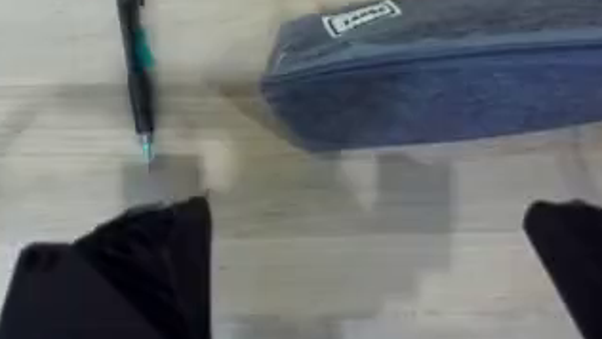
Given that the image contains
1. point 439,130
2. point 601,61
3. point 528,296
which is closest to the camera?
point 601,61

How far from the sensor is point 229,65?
39.9 centimetres

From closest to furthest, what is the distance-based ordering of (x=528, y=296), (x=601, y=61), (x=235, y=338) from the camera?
(x=601, y=61) < (x=235, y=338) < (x=528, y=296)

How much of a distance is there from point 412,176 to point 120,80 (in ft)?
0.587

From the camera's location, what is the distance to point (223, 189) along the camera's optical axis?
1.318ft

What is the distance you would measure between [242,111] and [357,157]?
72 millimetres

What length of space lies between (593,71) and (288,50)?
14.4 centimetres

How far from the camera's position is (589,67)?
341 mm

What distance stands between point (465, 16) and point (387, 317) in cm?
18.3

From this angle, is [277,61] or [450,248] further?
[450,248]

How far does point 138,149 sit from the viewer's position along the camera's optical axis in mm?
393

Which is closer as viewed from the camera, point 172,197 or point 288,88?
point 288,88

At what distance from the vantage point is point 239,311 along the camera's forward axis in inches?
15.99

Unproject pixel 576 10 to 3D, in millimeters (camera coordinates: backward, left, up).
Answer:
(-341, -127, 74)

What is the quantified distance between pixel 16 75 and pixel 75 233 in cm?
9.7

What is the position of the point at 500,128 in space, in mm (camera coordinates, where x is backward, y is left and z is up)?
(-388, -105, 22)

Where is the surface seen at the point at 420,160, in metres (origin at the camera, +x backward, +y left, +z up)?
(-0.419, -0.069, 0.005)

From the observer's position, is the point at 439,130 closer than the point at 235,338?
Yes

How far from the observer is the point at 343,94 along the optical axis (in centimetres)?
34.2

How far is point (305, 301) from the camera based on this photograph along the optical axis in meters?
0.412

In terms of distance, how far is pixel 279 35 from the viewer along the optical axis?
38.8 cm

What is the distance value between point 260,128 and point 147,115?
66mm

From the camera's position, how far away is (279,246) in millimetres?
408
